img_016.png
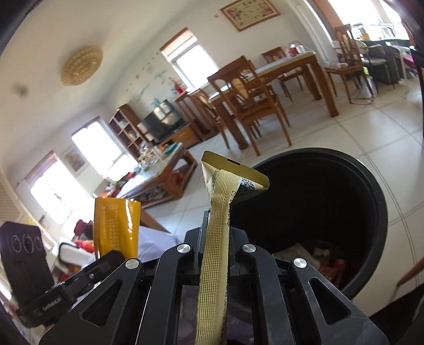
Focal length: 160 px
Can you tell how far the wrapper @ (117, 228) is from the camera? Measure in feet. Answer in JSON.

{"value_ft": 0.5}

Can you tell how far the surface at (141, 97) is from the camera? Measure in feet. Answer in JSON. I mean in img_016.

{"value_ft": 11.8}

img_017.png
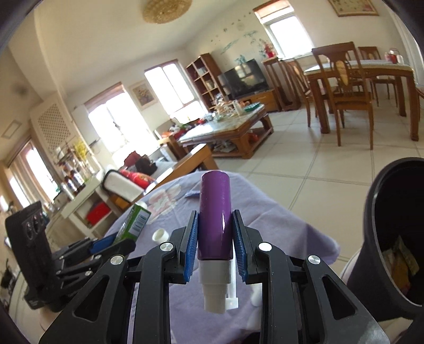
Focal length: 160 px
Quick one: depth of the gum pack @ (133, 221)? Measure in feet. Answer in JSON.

{"value_ft": 0.6}

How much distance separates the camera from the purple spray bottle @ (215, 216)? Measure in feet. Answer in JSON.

{"value_ft": 0.4}

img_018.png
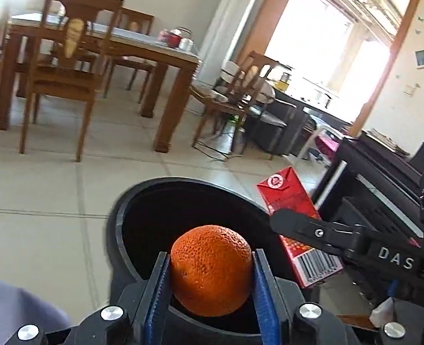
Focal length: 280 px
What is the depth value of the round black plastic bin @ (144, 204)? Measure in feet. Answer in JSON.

{"value_ft": 1.2}

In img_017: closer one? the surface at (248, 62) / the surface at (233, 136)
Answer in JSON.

{"value": "surface at (233, 136)"}

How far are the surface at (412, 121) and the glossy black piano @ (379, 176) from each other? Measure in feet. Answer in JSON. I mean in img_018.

{"value_ft": 2.2}

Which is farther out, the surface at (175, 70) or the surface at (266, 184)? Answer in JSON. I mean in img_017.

{"value": "surface at (175, 70)"}

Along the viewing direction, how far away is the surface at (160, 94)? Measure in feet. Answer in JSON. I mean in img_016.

{"value_ft": 11.4}

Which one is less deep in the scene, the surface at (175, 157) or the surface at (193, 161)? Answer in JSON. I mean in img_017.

{"value": "surface at (193, 161)"}

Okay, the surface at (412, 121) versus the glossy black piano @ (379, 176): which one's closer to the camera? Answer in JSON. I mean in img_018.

{"value": "glossy black piano @ (379, 176)"}

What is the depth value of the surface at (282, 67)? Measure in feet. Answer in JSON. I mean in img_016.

{"value_ft": 4.3}

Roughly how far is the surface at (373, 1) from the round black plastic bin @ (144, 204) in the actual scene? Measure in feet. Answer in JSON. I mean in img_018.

{"value_ft": 12.7}

